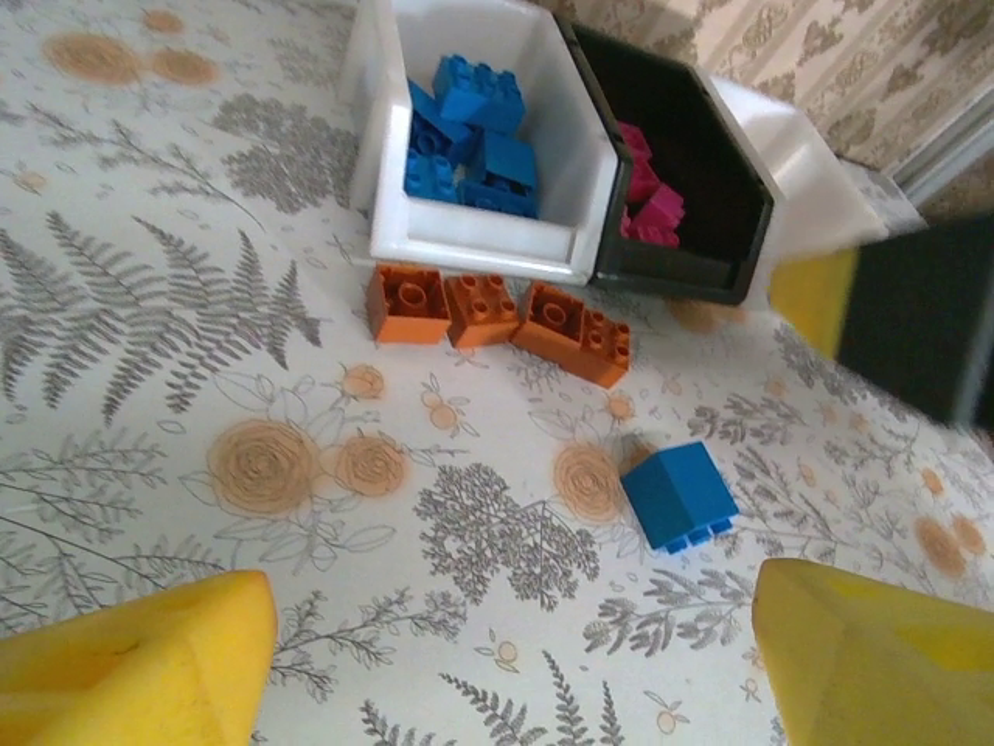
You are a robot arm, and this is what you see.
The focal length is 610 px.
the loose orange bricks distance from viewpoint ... 292 millimeters
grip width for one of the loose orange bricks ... 34 millimeters
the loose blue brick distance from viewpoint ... 272 millimeters
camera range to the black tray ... 360 millimeters
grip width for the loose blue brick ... 44 millimeters
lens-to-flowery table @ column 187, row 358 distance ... 239 millimeters
